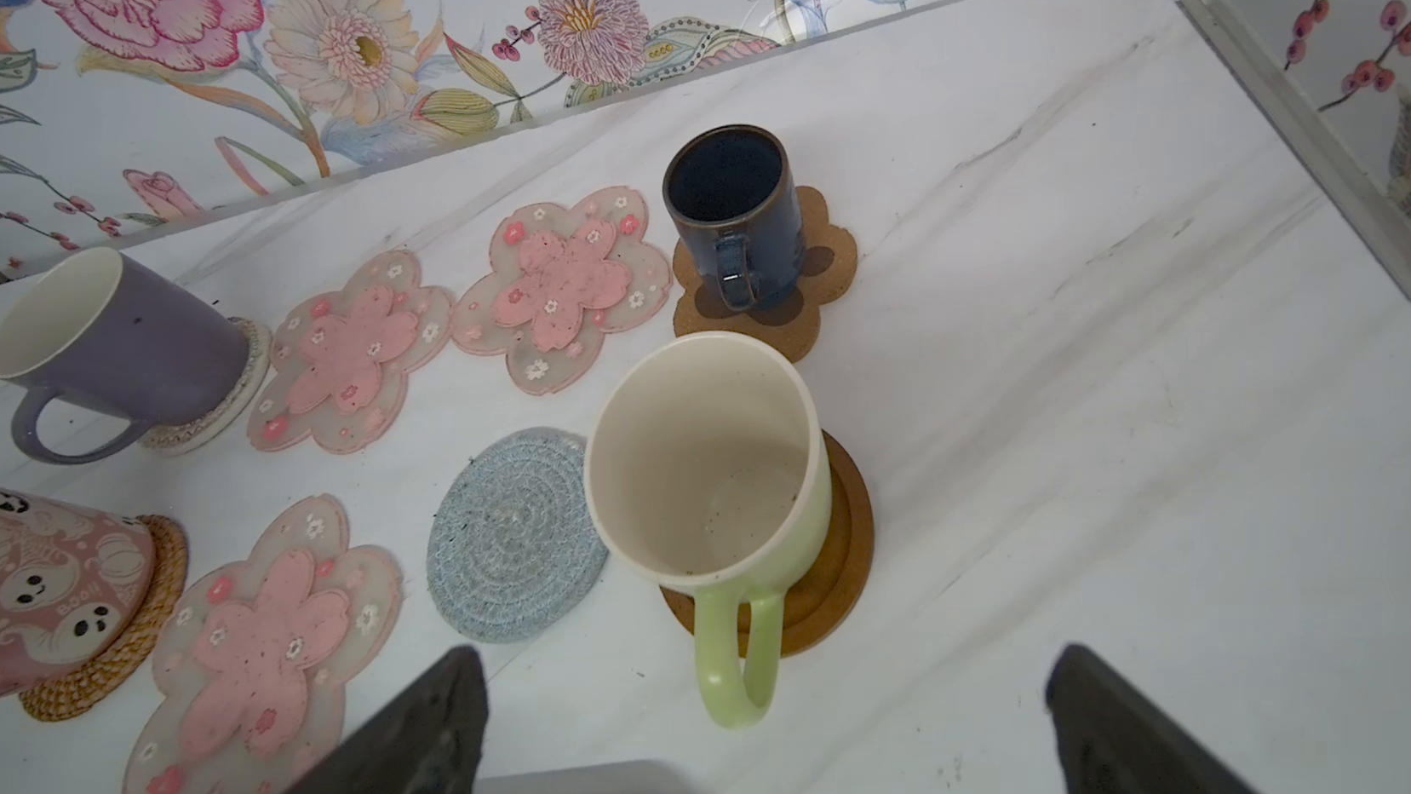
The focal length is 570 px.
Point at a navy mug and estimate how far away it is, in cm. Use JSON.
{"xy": [728, 182], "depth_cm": 31.2}
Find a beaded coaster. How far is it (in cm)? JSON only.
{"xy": [519, 555], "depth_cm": 30.2}
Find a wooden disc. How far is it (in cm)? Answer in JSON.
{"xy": [819, 601], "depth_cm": 25.7}
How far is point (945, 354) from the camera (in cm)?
30.7
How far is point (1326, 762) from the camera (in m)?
0.205
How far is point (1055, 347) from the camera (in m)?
0.295
